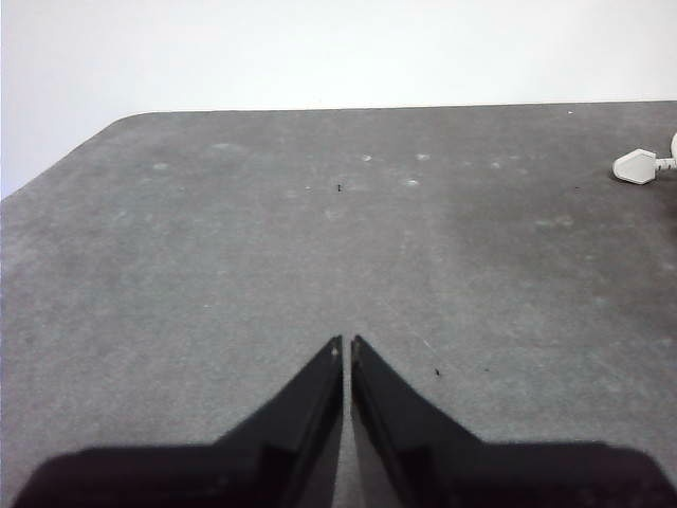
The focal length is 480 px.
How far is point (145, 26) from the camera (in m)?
0.680
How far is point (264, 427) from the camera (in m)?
0.084
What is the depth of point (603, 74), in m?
0.685
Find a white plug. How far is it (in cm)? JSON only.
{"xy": [638, 166], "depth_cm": 46.1}
